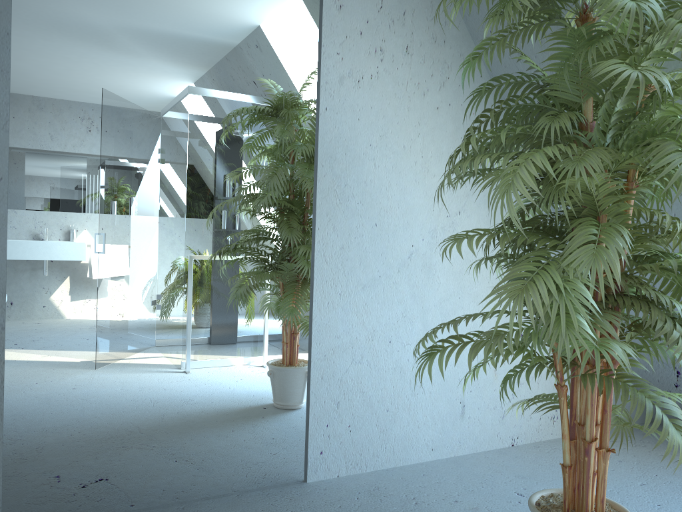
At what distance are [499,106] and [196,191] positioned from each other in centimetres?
112

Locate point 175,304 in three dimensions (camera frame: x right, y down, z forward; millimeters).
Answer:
(-610, 178, 2177)

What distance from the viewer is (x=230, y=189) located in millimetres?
2257

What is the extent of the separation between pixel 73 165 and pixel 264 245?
0.74 metres

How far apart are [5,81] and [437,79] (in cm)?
172

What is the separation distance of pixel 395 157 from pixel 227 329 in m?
1.03

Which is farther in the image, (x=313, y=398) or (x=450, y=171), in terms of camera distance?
(x=313, y=398)

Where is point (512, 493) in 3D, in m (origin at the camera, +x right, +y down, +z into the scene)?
(0.70, 0.97, 2.41)

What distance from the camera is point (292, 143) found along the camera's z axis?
7.78 ft

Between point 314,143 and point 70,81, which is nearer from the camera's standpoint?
point 70,81

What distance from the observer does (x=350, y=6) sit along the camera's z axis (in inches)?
96.5

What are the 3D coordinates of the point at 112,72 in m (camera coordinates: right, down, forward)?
(-0.79, -0.64, 2.05)

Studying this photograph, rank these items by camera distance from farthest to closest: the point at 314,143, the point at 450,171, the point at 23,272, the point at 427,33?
the point at 427,33
the point at 314,143
the point at 23,272
the point at 450,171

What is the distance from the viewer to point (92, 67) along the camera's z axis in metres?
2.01

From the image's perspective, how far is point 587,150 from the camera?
56.6 inches

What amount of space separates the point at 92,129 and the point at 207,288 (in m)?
0.69

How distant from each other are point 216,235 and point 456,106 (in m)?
1.28

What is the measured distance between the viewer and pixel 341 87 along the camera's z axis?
245cm

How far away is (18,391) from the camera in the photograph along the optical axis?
1.95 meters

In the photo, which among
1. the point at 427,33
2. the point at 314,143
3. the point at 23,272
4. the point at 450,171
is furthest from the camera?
the point at 427,33

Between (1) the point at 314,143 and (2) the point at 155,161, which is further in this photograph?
(1) the point at 314,143

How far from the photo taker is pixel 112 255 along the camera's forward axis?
6.79 ft

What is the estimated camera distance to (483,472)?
262cm
